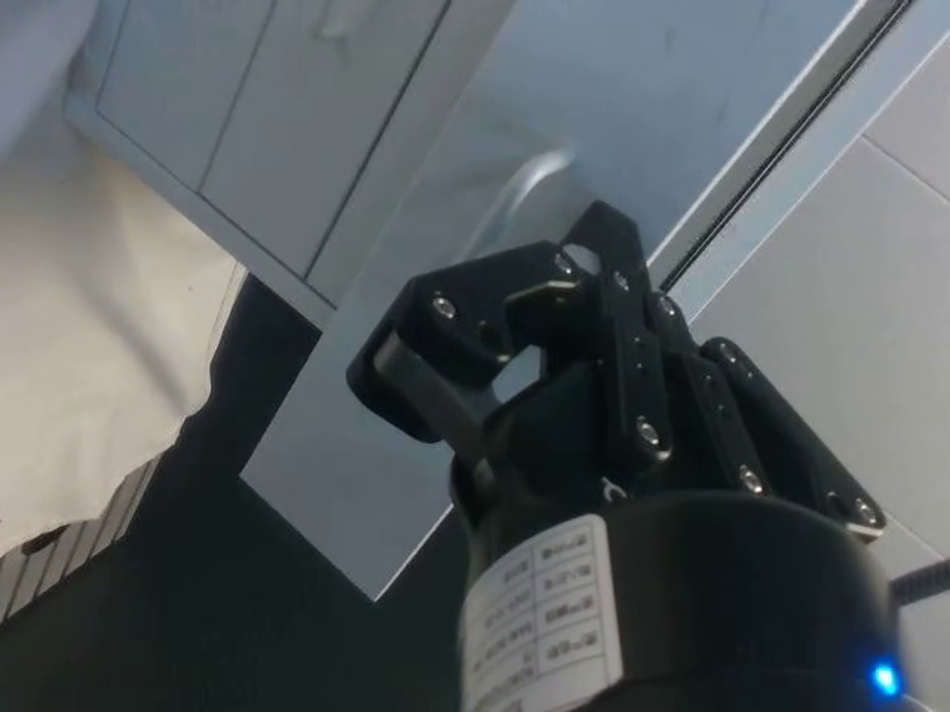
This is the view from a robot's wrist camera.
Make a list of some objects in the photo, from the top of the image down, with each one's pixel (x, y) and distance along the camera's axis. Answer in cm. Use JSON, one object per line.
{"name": "gray metal cabinet", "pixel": [172, 80], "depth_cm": 47.6}
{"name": "gray metal cabinet", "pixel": [322, 82], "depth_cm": 43.7}
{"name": "white cloth", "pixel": [115, 307], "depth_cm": 70.3}

